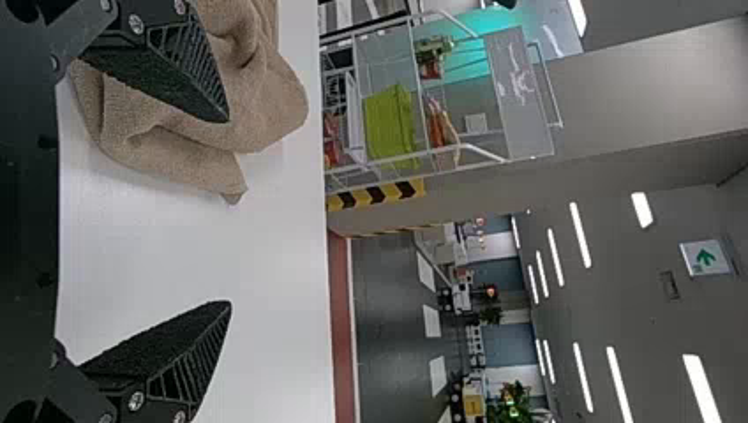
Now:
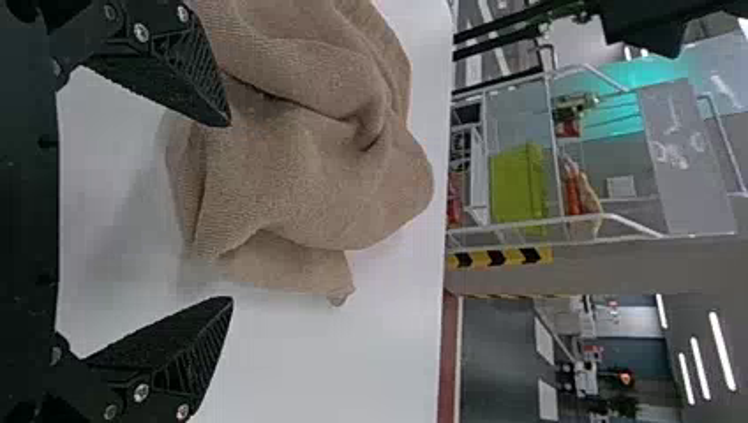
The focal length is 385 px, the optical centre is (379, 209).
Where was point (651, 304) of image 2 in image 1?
[508, 229]
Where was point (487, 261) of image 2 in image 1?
[369, 200]
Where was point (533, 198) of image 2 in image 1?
[404, 134]
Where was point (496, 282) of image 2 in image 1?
[379, 220]
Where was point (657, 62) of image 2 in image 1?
[501, 11]
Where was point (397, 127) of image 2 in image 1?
[270, 51]
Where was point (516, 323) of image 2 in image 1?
[400, 261]
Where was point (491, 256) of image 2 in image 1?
[371, 194]
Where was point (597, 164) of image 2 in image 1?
[456, 105]
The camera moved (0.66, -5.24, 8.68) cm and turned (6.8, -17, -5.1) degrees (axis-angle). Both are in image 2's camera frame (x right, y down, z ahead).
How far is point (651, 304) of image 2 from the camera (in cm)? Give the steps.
Same point in image 1: (508, 229)
Lens distortion: small
Corrected for the turn = (508, 229) rotated by (-6.8, 17, 5.1) degrees = (652, 302)
Parallax in y = 302 − 304 = -2 px, too small to triangulate
Estimated depth ≈ 943.9 cm
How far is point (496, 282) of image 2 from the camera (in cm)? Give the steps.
Same point in image 1: (379, 220)
Lens distortion: small
Corrected for the turn = (379, 220) rotated by (-6.8, 17, 5.1) degrees = (494, 273)
Parallax in y = 273 − 282 = -9 px, too small to triangulate
Estimated depth ≈ 255.6 cm
